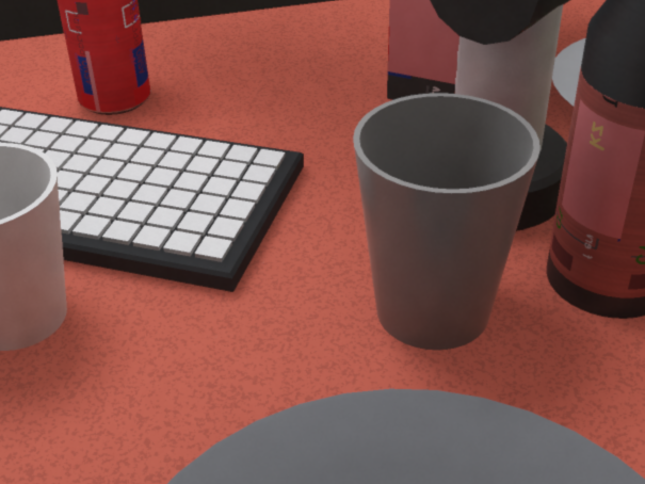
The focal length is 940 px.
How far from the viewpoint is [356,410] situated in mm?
429

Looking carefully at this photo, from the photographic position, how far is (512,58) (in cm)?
50.8

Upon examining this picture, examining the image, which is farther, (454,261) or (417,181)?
(417,181)

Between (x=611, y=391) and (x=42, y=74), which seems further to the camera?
(x=42, y=74)

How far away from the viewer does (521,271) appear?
534 millimetres

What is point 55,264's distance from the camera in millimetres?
480

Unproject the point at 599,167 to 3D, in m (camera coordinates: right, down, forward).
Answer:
(0.135, -0.036, 0.455)

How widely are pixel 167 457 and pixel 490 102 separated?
9.16 inches

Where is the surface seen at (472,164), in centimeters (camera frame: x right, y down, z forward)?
(7.8, -4.0, 48.8)

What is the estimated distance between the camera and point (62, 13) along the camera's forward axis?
2.087 ft

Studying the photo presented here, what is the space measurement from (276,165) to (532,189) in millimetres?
160

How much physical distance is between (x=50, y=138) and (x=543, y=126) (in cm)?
31.8

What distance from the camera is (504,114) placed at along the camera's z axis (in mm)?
462

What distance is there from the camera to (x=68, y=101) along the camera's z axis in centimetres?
69.4

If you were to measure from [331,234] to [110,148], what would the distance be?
0.526ft

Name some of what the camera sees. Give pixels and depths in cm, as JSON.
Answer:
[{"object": "cup", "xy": [440, 230], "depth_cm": 42.5}, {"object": "keyboard", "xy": [116, 186], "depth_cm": 57.8}]

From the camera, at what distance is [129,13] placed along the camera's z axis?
63.9cm
